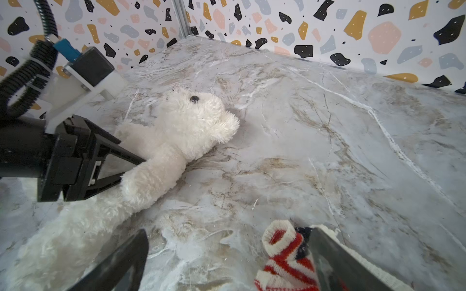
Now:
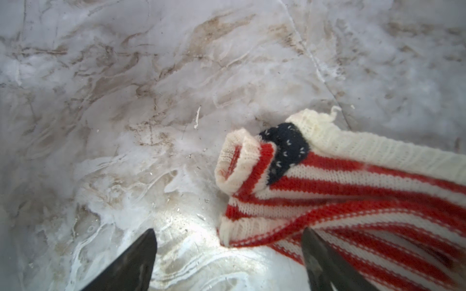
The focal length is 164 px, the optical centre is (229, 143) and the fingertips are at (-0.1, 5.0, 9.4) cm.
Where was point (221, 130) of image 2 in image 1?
[268, 217]
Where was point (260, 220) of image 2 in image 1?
[287, 281]
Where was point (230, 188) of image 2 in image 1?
[274, 250]
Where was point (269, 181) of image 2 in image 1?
[297, 256]
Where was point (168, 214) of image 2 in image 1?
[217, 260]
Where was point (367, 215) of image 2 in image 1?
out of view
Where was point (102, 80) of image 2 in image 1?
[204, 160]
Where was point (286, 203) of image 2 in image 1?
[303, 277]
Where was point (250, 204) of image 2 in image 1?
[282, 269]
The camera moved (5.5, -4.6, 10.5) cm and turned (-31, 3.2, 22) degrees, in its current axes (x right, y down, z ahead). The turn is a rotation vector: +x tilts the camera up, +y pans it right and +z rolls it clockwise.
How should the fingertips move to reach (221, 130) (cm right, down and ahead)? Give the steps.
In image 1: (268, 217)
Lens distortion: small
Corrected for the turn = (268, 217) rotated by (31, -3.2, -22) degrees = (263, 109)
Shift in x = 263 - 221 = 42 px
Pixels from centre = 263 - 229 = 34 px
Depth = (focal length × move right - pixels from centre × move ahead) / shift = (164 × 5.5 - 34 × 10.5) / 42 = (902 - 357) / 42 = 545 / 42 = 13.0 cm
Right of the camera = (x - centre x) × depth / focal length = (221 - 229) × 13.0 / 164 = -0.6 cm
Down from the camera = (y - centre y) × depth / focal length = (130 - 143) × 13.0 / 164 = -1.0 cm
Offset = (right, down, depth) - fingertips = (-0.6, -1.0, 13.0) - (-0.1, 5.0, 9.4) = (-0.5, -6.0, 3.6) cm
Would the fingertips close on that exact spot? no
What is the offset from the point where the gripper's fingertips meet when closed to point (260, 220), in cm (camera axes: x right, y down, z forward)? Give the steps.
In image 1: (287, 281)
Lens distortion: small, but non-square pixels can throw off triangulation
Estimated depth ≈ 10.6 cm
Right of the camera ≈ 2.0 cm
Down from the camera ≈ 4.7 cm
Offset = (right, down, depth) - fingertips = (2.0, 4.7, 10.6) - (-0.1, 5.0, 9.4) = (2.1, -0.3, 1.2) cm
Would the fingertips close on that exact spot? maybe
